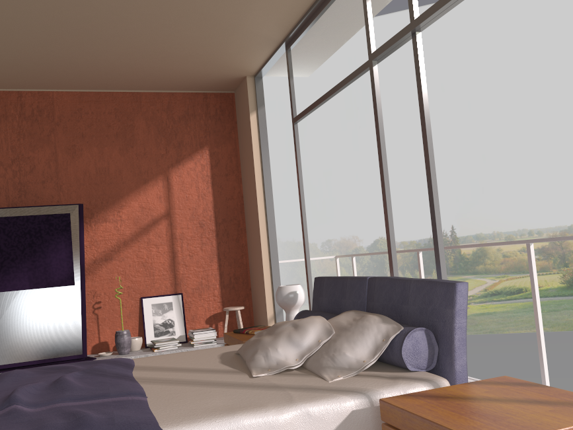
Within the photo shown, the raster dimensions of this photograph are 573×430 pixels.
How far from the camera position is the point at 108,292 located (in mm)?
6395

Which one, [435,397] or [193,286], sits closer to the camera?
[435,397]

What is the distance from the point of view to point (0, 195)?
6.15 metres

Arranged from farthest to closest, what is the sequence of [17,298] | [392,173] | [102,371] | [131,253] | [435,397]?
[392,173]
[131,253]
[17,298]
[102,371]
[435,397]

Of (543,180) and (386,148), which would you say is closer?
(543,180)

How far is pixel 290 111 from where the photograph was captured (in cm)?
2456

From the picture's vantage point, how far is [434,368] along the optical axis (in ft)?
8.46

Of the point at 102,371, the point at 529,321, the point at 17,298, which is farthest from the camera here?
the point at 529,321

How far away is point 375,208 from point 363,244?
1.52 m

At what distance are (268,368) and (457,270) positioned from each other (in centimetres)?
2025

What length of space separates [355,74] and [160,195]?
3178 millimetres

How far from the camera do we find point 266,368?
2.78 m

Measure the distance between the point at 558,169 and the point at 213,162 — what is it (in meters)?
17.5

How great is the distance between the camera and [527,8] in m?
21.4

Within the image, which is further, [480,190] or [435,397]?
[480,190]

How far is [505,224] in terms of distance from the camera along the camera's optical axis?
21.3 m

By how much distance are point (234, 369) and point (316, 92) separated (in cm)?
2207

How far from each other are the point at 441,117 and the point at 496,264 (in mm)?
5881

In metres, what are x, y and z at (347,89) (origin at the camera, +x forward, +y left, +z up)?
(23.70, -2.48, 5.07)

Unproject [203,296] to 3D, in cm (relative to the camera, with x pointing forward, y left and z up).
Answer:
(671, 95, -93)

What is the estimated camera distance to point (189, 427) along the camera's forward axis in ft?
6.62

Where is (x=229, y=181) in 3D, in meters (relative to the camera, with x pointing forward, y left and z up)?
(6.94, 0.68, 0.39)

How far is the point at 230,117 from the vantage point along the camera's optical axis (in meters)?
7.03
